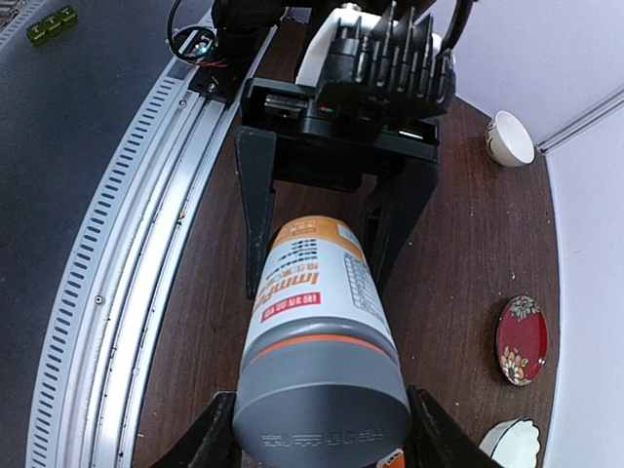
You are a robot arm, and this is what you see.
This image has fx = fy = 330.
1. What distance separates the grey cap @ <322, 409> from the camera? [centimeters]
about 7.1cm
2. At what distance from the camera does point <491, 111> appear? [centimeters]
about 70.5cm
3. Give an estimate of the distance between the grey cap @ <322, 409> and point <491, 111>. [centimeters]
about 83.9cm
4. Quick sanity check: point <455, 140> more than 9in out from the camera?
yes
